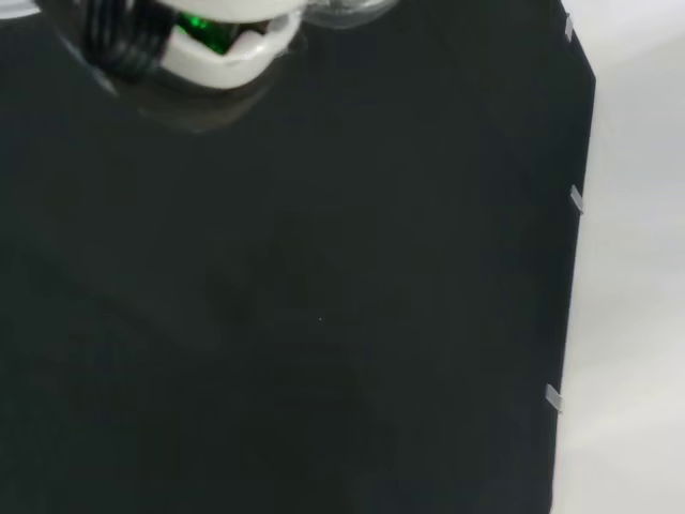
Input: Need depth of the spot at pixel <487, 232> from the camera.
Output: Roughly 69 cm.
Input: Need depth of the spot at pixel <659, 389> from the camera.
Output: Roughly 73 cm.
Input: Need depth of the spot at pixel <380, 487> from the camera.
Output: Roughly 50 cm.
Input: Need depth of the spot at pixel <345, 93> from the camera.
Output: Roughly 52 cm.
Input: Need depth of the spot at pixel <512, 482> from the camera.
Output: Roughly 67 cm.
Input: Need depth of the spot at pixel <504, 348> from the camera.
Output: Roughly 69 cm.
